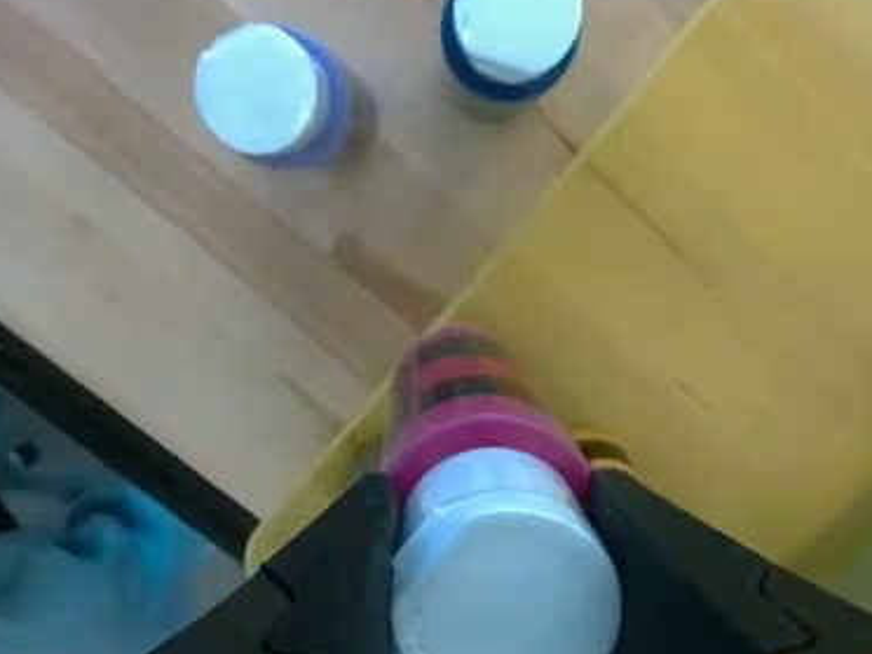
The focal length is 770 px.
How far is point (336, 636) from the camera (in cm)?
6.3
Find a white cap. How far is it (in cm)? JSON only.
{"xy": [516, 10], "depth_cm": 15.8}
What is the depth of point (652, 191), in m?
0.262
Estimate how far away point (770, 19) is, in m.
0.247
